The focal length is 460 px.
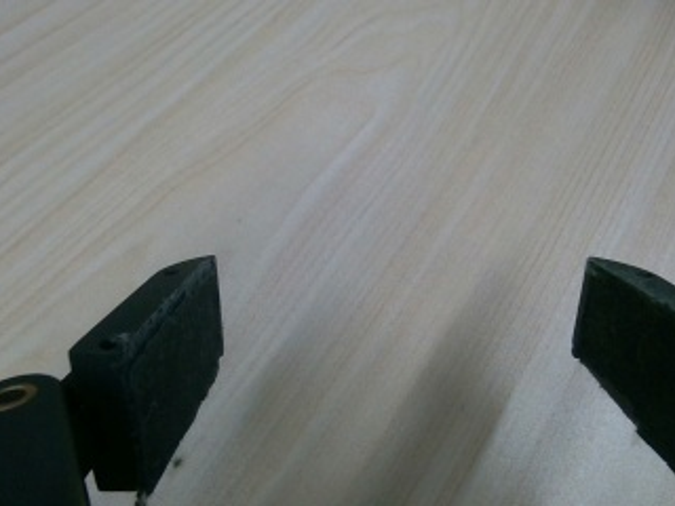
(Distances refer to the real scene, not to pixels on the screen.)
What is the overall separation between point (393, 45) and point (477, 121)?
0.05 m

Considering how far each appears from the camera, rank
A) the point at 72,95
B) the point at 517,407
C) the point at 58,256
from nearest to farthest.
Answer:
the point at 517,407
the point at 58,256
the point at 72,95

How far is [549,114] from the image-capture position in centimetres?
16.1

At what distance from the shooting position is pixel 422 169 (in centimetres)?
15.1

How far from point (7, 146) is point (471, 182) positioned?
6.08 inches

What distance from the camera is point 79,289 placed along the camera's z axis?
0.441 ft

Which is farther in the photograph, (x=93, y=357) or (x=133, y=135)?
(x=133, y=135)

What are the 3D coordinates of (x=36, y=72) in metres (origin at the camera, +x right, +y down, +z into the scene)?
(-0.109, -0.066, 0.171)

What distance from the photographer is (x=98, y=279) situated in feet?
0.45

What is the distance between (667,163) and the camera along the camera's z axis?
0.15 meters

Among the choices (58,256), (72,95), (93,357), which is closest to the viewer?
(93,357)

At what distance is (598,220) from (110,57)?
0.18 metres

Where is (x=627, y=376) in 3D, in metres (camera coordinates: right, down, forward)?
(0.052, 0.022, 0.078)

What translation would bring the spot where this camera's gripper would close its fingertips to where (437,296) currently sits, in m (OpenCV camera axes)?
(0.014, 0.005, 0.020)

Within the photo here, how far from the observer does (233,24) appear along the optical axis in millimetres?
181

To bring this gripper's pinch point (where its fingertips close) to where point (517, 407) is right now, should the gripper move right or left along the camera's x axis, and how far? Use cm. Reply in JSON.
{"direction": "right", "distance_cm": 3.3}

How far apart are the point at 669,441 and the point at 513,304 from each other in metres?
0.06

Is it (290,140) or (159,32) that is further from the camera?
(159,32)

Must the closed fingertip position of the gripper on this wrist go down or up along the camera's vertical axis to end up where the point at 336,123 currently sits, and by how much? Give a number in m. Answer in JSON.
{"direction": "up", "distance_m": 0.053}

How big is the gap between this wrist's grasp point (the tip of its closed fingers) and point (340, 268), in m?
0.03

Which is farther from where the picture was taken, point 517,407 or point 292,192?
point 292,192

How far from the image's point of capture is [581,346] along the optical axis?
0.295ft

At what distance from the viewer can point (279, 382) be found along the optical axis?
123 millimetres

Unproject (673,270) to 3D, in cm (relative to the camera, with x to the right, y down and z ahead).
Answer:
(10.4, 0.6, 13.5)

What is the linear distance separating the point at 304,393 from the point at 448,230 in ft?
0.21

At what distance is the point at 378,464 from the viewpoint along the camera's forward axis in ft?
0.37

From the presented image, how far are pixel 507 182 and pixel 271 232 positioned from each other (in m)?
0.08
